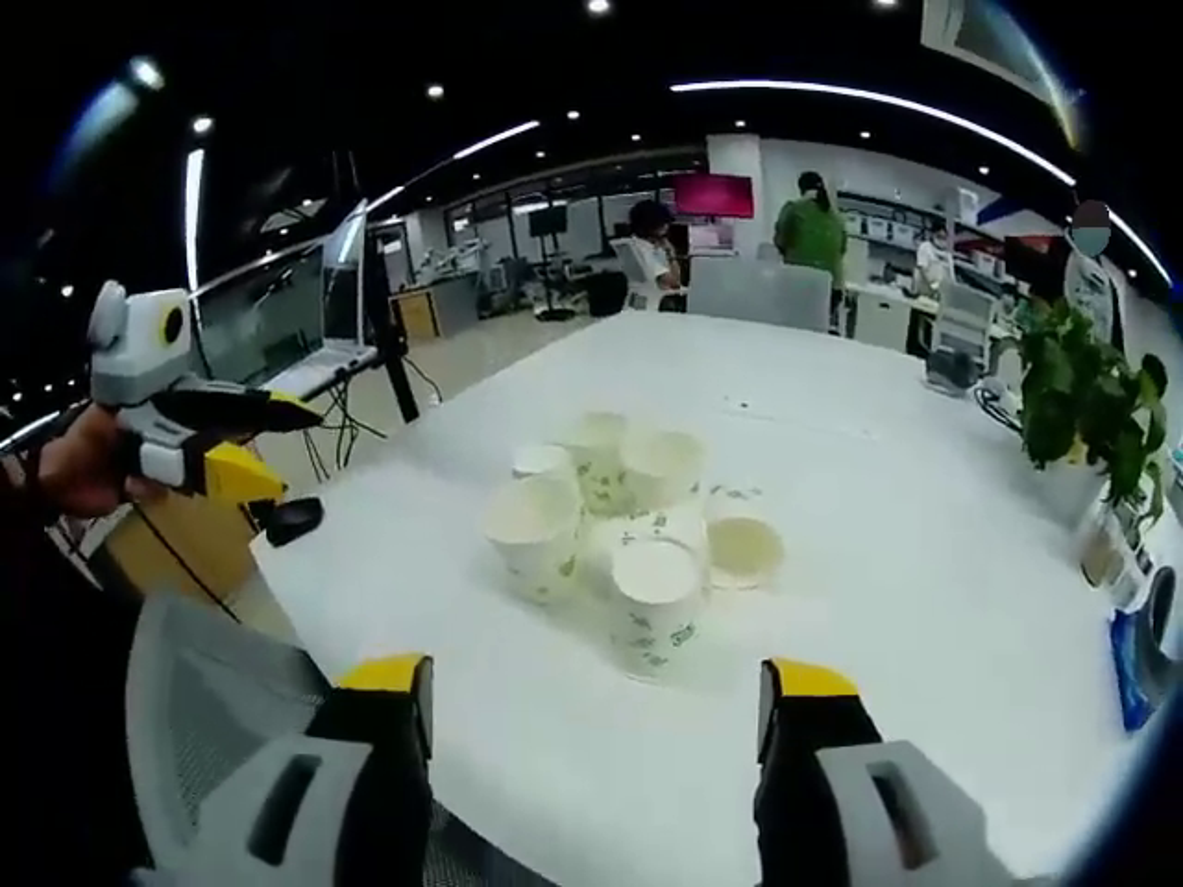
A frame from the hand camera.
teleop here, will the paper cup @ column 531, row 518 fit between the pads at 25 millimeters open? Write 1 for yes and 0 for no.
0
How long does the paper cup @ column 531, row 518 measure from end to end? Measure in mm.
99 millimeters
